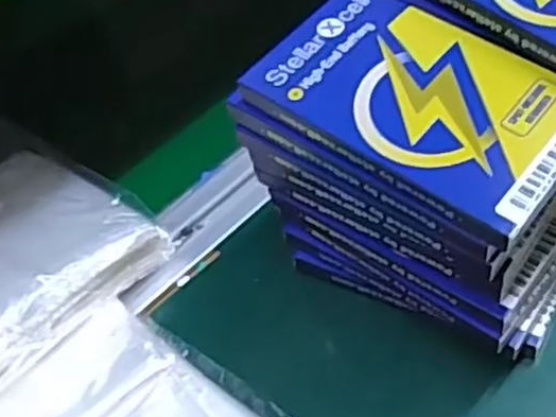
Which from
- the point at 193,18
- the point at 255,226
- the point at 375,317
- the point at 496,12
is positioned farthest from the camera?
the point at 193,18

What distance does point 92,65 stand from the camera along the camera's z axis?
74.1 cm

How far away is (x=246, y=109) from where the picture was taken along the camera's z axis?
333 millimetres

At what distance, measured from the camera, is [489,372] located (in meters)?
0.341

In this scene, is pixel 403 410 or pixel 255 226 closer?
pixel 403 410

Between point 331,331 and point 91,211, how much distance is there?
0.458ft

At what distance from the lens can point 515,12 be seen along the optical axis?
303 millimetres

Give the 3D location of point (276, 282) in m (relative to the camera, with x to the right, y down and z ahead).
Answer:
(0.000, 0.040, 0.404)

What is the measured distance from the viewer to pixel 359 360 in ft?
1.194

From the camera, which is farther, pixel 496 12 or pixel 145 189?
pixel 145 189

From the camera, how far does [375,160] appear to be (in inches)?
11.44

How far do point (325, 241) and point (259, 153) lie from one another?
5.4 cm

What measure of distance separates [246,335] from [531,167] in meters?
0.178

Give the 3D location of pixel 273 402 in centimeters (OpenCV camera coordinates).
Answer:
(-0.2, 9.2, 35.7)

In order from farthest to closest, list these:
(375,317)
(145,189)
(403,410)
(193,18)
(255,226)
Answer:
(193,18), (145,189), (255,226), (375,317), (403,410)

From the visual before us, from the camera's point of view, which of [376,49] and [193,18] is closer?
[376,49]

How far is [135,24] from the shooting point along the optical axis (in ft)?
2.493

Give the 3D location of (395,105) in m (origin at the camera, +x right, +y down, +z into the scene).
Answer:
(0.047, -0.041, 0.300)

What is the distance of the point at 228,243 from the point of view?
0.426 metres

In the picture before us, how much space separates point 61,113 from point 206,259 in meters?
0.365

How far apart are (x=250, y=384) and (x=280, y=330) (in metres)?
0.033

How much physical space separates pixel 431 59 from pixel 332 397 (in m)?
0.162

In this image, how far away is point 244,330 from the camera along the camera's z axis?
389mm
